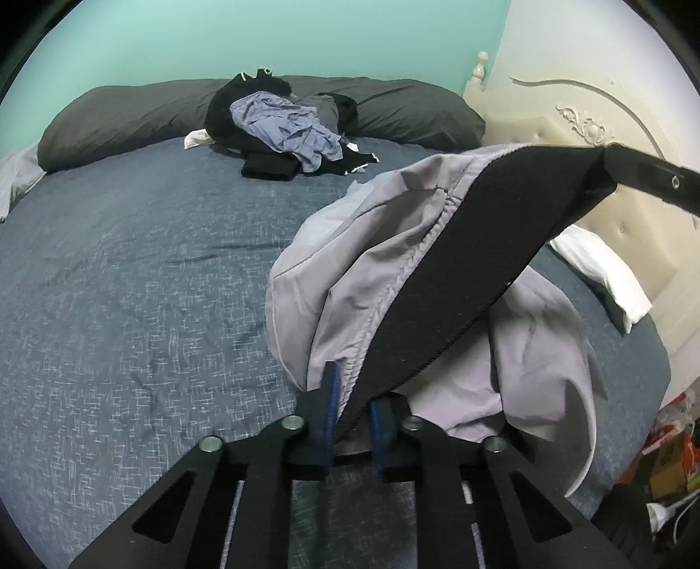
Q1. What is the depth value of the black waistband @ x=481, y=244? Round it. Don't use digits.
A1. Three inches

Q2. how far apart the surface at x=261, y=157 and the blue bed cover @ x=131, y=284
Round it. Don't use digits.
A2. Sixteen inches

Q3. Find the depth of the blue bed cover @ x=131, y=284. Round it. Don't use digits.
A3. Ten inches

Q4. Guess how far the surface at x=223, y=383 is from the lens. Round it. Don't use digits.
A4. Nine inches

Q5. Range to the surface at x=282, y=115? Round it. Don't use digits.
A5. Twenty-one inches

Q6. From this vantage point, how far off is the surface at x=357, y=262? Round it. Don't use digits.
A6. Five inches

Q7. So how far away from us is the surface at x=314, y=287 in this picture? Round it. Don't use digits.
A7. Five inches

